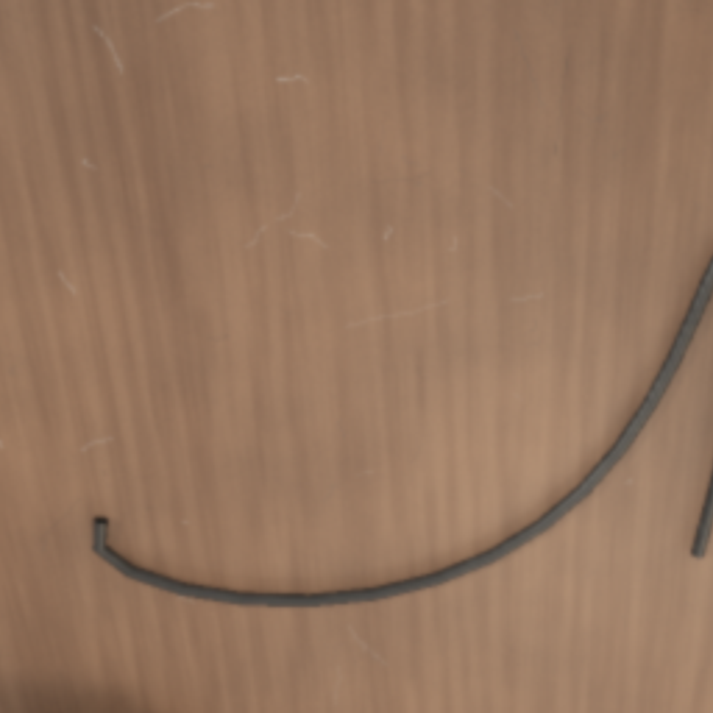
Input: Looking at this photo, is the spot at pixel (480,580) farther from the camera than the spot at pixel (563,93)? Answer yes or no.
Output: yes
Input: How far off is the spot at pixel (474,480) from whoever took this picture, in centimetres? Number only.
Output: 25.3
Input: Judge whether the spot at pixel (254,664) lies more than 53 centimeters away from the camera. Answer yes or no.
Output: no
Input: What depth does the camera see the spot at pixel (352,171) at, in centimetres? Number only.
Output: 22.7
